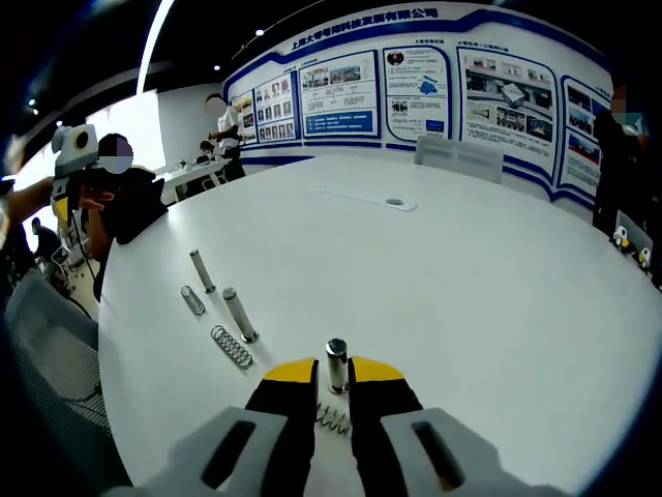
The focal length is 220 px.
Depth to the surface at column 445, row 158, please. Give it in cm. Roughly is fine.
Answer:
83 cm.
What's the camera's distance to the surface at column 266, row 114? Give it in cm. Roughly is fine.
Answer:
288 cm.
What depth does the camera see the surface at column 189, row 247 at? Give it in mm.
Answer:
340 mm.
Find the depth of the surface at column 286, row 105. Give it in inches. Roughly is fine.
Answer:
101 in.
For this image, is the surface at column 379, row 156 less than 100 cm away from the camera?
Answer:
No.
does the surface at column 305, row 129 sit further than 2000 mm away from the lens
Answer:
Yes.
